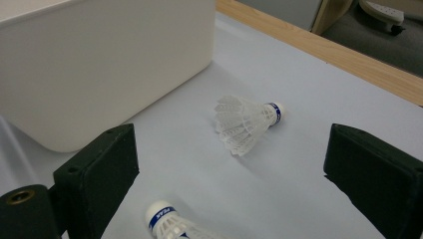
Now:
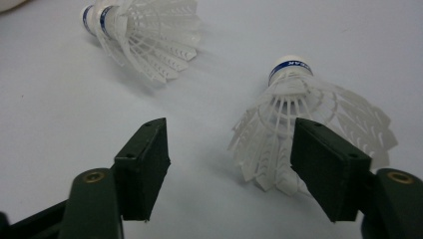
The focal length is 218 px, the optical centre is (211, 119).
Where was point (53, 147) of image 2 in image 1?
out of view
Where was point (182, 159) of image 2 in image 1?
out of view
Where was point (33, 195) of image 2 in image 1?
out of view
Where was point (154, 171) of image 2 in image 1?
on the gripper
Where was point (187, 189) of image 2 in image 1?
out of view
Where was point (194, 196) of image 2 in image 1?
out of view
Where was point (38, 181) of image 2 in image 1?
out of view
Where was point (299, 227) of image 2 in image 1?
out of view
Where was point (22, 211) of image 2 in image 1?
out of view
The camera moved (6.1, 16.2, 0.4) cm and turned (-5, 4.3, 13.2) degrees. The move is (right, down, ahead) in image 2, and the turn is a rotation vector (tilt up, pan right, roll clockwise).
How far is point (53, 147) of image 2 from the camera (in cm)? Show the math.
In image 1: out of view, so can't triangulate
Depth ≈ 13.6 cm
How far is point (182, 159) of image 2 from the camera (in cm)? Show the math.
In image 1: out of view, so can't triangulate
Depth ≈ 12.5 cm
